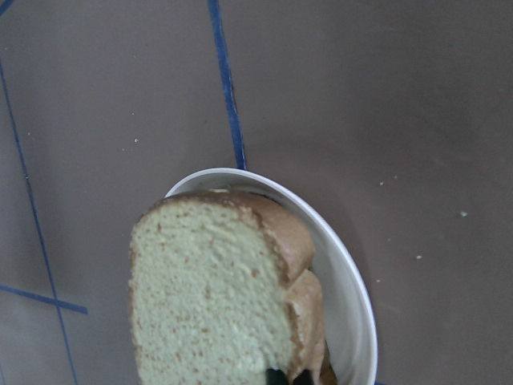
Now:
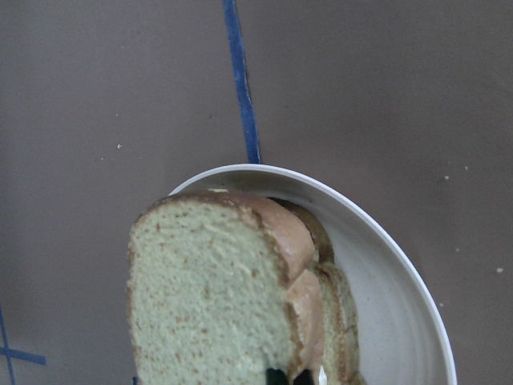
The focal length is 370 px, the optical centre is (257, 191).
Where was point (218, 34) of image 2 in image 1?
[209, 52]
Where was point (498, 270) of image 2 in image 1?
[418, 257]
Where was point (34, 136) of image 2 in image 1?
[66, 127]
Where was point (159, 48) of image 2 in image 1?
[163, 60]
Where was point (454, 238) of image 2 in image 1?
[387, 231]
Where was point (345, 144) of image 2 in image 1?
[308, 152]
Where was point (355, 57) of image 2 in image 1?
[314, 81]
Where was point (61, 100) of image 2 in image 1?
[87, 98]
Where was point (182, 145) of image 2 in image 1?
[185, 143]
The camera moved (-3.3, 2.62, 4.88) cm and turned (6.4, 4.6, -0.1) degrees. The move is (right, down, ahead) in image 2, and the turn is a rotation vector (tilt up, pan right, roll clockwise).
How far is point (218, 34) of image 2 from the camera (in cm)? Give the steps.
In image 1: (209, 52)
Lens distortion: small
With the camera's turn undone = (209, 52) rotated by (-6.4, -4.6, 0.1) degrees = (181, 96)
Parallax in y = 96 - 34 = 62 px
Pixels from centre = 96 - 191 = -95 px
Depth = (focal length × move down - pixels from centre × move ahead) / parallax = (370 × 2.62 - (-95) × 4.88) / 62 = (969.4 - (-463.6)) / 62 = 1433 / 62 = 23.1 cm
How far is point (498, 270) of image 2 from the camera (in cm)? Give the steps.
In image 1: (418, 257)
Lens distortion: small
With the camera's turn undone = (418, 257) rotated by (-6.4, -4.6, 0.1) degrees = (387, 298)
Parallax in x = 387 - 498 = -111 px
Pixels from centre = 387 - 257 = 130 px
Depth = (focal length × move right - pixels from centre × move ahead) / parallax = (370 × (-3.3) - 130 × 4.88) / (-111) = (-1221 - 634.4) / (-111) = -1855.4 / (-111) = 16.7 cm
